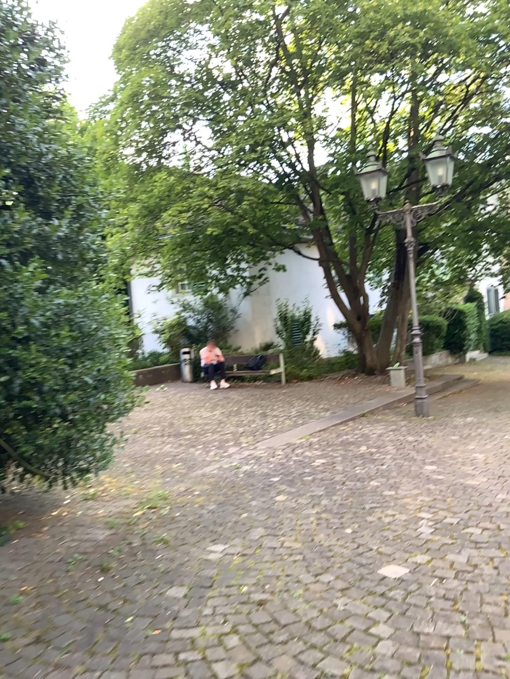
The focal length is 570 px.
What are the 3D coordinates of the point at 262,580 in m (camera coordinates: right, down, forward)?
(0.05, 1.28, 2.92)

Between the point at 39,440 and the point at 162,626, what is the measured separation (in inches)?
54.8

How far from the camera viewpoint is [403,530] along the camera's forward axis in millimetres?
3516

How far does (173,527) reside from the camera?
12.5 feet

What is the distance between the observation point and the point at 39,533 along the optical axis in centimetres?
378

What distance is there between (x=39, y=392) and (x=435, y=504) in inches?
109

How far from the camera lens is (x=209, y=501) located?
4.43 m

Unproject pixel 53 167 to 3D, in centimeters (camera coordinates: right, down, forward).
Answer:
(-119, -98, 337)

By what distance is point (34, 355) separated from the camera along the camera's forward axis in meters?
3.19

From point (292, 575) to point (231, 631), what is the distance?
610 millimetres

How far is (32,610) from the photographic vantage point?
2738 mm

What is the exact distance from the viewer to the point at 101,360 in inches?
144

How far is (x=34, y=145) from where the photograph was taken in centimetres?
326

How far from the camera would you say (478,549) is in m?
3.17

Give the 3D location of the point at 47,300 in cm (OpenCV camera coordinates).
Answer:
(-117, -18, 322)

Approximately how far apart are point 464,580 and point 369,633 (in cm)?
71
